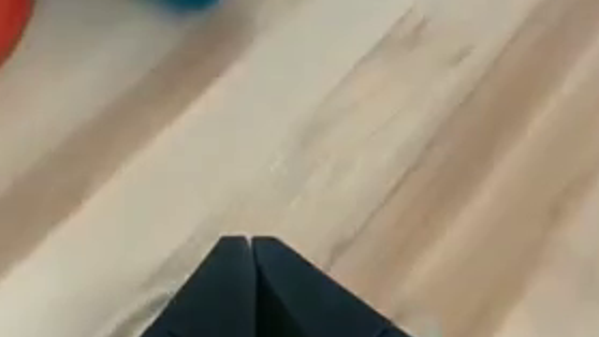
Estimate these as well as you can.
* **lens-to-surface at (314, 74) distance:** 14.2 in
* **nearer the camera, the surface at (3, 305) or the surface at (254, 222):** the surface at (3, 305)
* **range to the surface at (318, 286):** 3.5 in
